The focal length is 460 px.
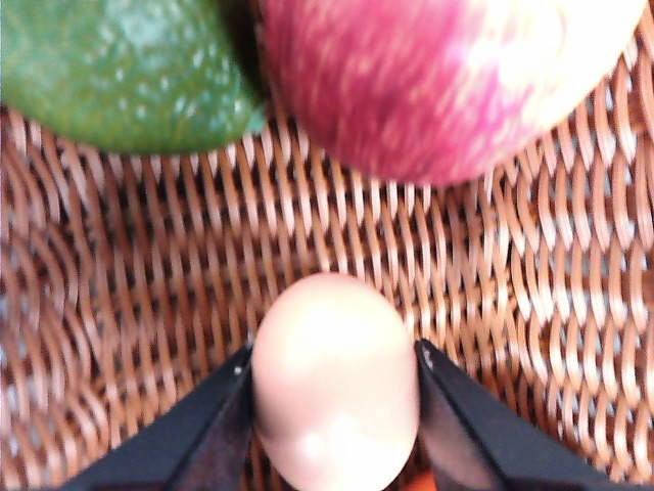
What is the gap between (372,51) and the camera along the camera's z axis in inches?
2.80

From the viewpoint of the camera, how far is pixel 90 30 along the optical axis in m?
0.08

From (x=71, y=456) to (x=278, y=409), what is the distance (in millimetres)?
64

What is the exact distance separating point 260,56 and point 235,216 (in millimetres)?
45

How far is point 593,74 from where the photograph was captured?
0.264ft

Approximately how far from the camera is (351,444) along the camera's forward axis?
0.10m

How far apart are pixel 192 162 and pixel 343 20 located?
7.6 cm

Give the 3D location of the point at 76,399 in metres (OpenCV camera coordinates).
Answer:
(-0.072, 0.042, 0.127)

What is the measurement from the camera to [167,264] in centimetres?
13.5

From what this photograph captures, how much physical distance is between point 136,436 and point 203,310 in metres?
0.06

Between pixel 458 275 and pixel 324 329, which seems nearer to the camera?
pixel 324 329

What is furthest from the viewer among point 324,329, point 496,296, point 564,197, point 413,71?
point 496,296

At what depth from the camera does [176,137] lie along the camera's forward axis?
0.10 m

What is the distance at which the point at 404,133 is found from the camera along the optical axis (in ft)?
0.27

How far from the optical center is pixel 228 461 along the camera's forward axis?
0.315ft

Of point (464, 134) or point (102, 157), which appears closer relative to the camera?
point (464, 134)

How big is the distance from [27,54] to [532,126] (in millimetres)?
90

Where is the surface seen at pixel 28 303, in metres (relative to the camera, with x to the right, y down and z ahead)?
(-0.078, 0.015, 0.117)

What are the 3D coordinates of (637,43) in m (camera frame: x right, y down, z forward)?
(0.067, -0.045, 0.105)

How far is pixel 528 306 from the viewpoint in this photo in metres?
0.14

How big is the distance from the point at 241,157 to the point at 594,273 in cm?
10.2

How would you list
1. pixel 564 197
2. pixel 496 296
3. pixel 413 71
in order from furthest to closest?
pixel 496 296 > pixel 564 197 > pixel 413 71

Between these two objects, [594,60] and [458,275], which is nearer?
[594,60]
